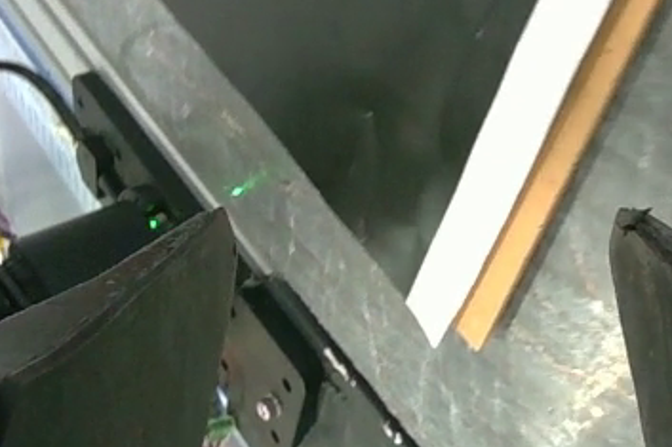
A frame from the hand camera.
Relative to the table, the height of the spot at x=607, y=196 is 0.0 cm.
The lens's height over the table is 13.2 cm.
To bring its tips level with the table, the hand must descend 4.7 cm.
